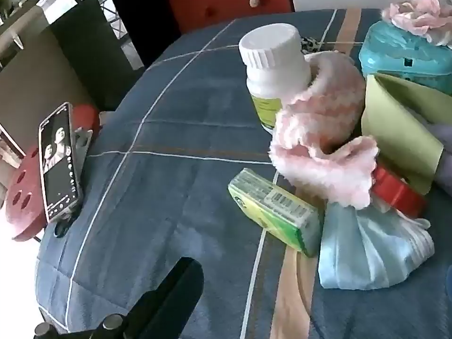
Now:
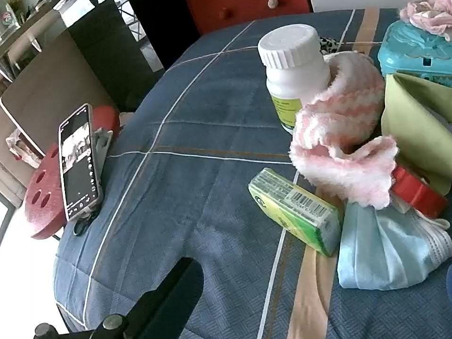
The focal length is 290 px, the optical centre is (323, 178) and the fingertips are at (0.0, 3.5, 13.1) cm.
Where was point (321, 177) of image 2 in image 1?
[301, 177]
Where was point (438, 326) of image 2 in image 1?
[420, 324]
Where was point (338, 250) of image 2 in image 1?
[319, 251]
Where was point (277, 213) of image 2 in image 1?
[257, 214]
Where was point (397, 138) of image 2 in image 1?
[377, 138]
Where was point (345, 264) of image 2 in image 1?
[326, 265]
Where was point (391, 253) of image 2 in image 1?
[372, 253]
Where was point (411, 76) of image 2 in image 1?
[392, 77]
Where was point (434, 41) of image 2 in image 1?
[416, 42]
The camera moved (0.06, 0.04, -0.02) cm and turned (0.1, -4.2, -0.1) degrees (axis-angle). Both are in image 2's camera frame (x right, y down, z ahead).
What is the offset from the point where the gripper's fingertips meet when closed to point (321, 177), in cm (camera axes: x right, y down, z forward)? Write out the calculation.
In image 1: (301, 177)
Lens distortion: small
Corrected for the turn = (301, 177) rotated by (-0.1, 4.2, 0.1) degrees = (322, 177)
Parallax in x = 322 - 321 = 1 px, too small to triangulate
Estimated depth: about 21.0 cm
Right of the camera = (x - centre x) * depth / focal length = (321 - 323) * 21.0 / 290 = -0.1 cm
Down from the camera = (y - centre y) * depth / focal length = (177 - 178) * 21.0 / 290 = -0.1 cm
From the fingertips = (right, down, depth) - fingertips = (-0.1, -0.1, 21.0) - (0.0, 3.5, 13.1) = (-0.1, -3.6, 7.9) cm
If I closed now, would that point be between the fingertips? no
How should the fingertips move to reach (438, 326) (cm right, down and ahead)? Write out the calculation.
In image 1: (420, 324)
Lens distortion: too large to triangulate
Estimated depth: about 16.0 cm
Right of the camera: about 7.5 cm
Down from the camera: about 9.6 cm
From the fingertips = (right, down, depth) - fingertips = (7.5, 9.6, 16.0) - (0.0, 3.5, 13.1) = (7.5, 6.1, 2.9) cm
If I closed now, would that point be between the fingertips? no
